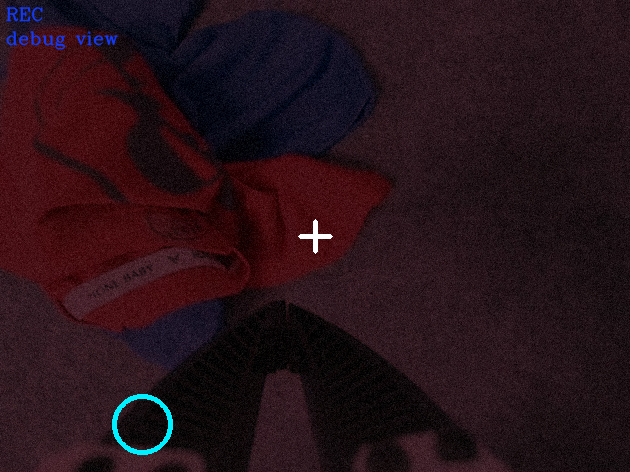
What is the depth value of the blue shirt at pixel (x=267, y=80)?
25.2 cm
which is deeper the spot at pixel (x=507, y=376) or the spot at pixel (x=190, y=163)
the spot at pixel (x=507, y=376)
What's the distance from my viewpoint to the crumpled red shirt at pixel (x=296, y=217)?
23.6 cm
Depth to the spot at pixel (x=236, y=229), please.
23.1 cm
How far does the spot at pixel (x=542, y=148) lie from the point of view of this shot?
23.7 cm
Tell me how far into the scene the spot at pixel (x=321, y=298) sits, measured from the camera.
25.6 cm
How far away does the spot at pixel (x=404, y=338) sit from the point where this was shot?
24.8 cm
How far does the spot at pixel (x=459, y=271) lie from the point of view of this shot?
24.4 cm
